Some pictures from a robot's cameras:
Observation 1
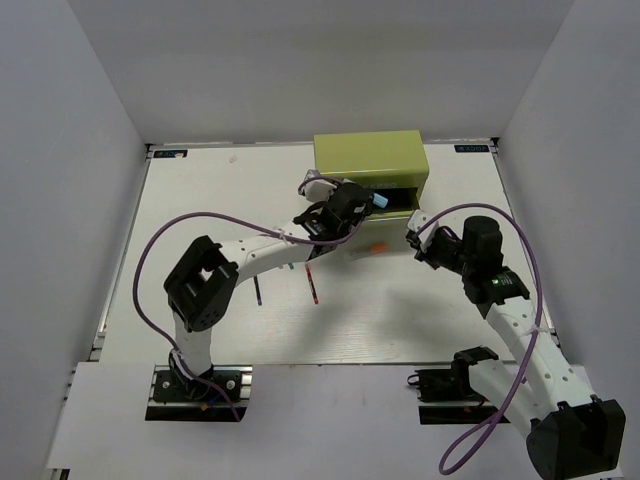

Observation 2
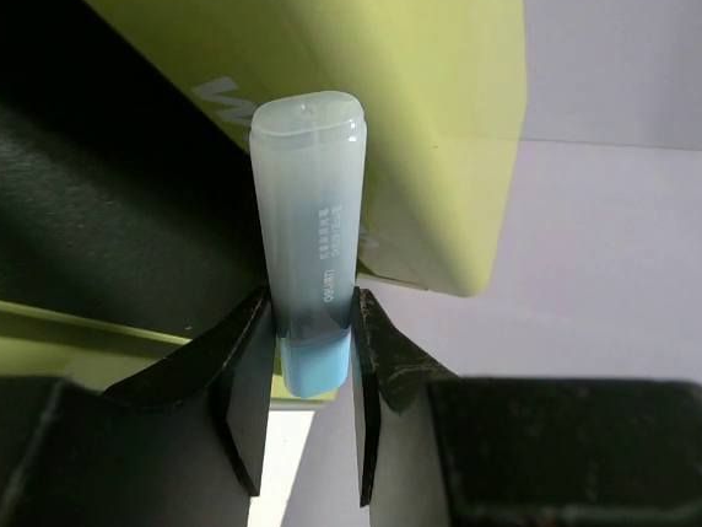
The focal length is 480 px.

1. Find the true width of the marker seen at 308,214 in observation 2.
2.4 cm
